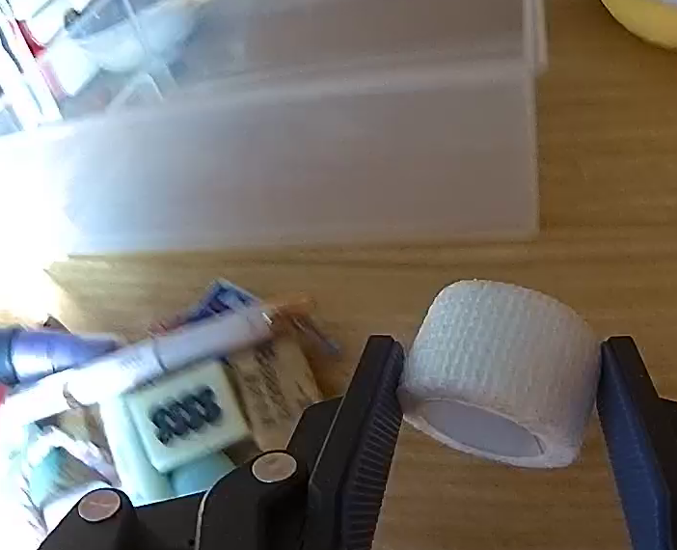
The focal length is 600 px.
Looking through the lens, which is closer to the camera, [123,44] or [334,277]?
[334,277]

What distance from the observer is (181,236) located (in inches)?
9.73

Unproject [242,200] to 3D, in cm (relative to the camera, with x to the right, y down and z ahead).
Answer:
(-3.6, -2.7, 21.9)

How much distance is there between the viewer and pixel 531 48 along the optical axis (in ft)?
0.499

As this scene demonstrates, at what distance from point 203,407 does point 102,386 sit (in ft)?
0.127

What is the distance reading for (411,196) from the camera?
19.8 cm

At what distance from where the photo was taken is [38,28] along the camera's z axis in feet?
1.218

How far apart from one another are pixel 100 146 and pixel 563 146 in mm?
185

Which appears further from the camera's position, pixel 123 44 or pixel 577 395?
pixel 123 44

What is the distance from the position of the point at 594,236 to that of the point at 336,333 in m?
0.096

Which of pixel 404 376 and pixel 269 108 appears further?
pixel 269 108

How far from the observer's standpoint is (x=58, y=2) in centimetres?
37.7

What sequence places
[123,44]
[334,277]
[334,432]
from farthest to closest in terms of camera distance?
[123,44] → [334,277] → [334,432]

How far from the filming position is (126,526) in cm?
7.6

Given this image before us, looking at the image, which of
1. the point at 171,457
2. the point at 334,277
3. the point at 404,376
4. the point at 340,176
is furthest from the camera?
the point at 334,277

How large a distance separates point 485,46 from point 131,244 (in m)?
0.203

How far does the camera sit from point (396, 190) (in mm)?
198

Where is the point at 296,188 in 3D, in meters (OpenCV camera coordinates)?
(-0.015, -0.030, 0.207)

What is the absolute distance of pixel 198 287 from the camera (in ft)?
0.793

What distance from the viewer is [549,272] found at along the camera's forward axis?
7.50 inches

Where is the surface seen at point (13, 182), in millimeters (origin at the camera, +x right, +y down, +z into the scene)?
(-152, -36, 242)

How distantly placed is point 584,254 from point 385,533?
0.370 feet

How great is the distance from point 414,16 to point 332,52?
2.12 inches
